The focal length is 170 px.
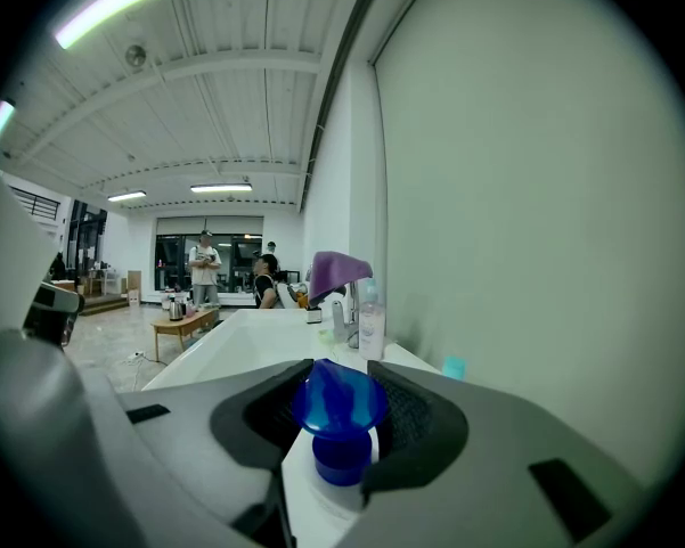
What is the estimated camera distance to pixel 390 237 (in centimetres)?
73.8

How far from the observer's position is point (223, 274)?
3.774 metres

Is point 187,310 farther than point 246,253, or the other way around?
point 246,253

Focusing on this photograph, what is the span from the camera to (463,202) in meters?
0.387

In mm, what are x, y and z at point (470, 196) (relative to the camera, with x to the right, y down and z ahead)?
(330, -201, 364)

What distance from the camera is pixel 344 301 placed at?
0.756m

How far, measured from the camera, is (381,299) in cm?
76.8

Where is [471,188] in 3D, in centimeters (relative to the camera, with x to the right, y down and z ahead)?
(33.4, -22.2, 35.9)

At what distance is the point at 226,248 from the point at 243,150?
2.451 m

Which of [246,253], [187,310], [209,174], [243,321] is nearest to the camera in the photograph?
[243,321]

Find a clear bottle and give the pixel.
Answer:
(372, 318)

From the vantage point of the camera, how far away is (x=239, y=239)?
12.537ft

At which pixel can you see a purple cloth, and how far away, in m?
[337, 274], 0.429 m

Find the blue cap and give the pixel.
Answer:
(337, 410)

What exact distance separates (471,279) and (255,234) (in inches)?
174.02

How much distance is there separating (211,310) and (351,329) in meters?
2.475

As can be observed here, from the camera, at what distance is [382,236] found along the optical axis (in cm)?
76.1

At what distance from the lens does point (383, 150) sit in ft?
2.506

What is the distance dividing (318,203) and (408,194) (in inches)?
50.99

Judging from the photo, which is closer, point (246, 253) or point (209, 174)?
point (209, 174)
